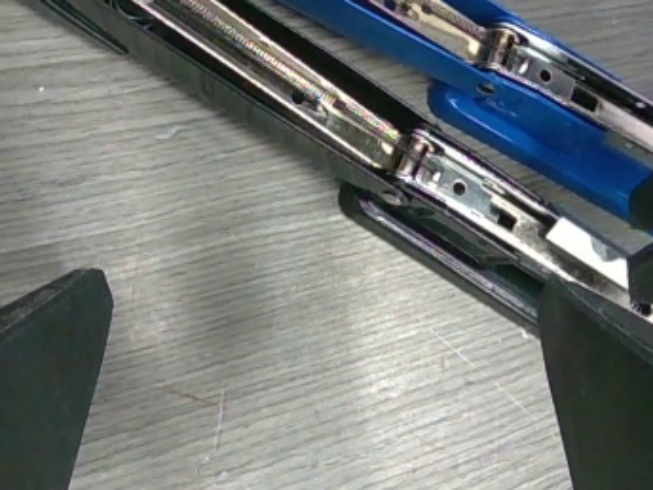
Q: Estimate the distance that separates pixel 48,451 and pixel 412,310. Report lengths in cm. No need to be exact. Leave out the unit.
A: 13
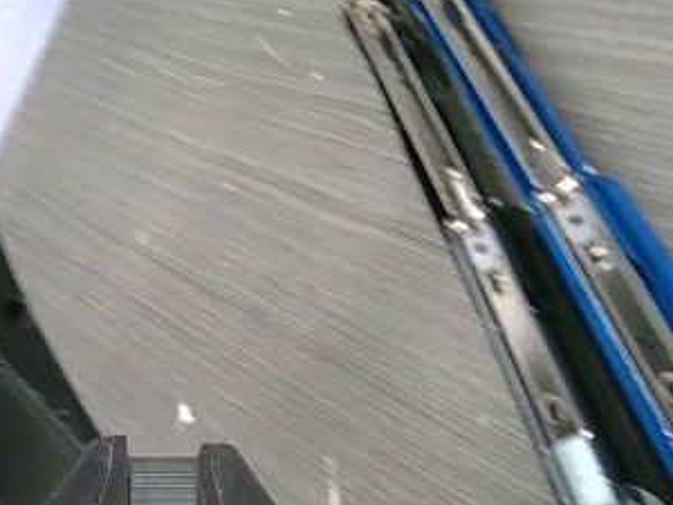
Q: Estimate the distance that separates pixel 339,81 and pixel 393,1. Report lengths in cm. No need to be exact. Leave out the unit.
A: 5
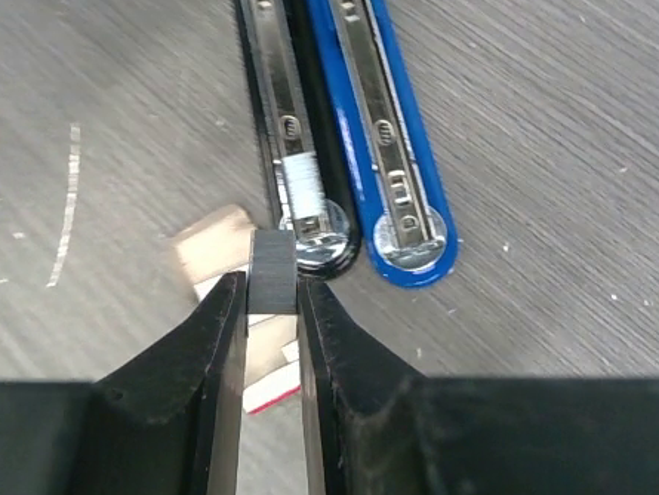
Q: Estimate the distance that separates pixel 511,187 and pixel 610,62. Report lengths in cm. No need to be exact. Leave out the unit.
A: 7
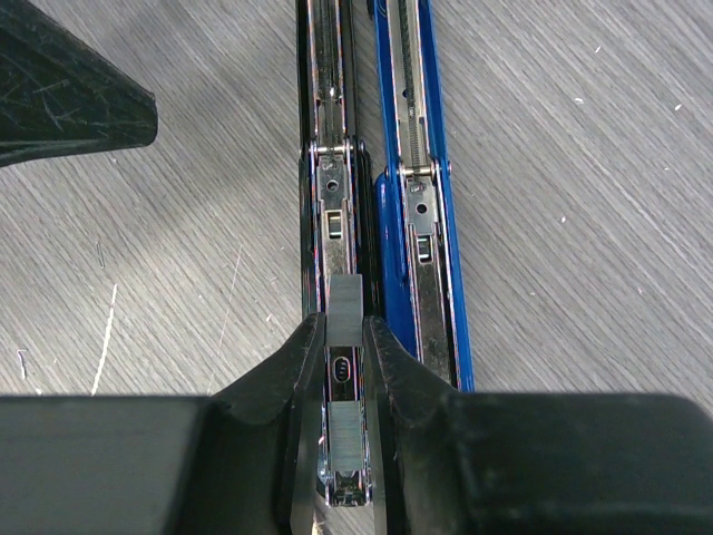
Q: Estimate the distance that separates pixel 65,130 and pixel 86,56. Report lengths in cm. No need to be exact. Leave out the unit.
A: 2
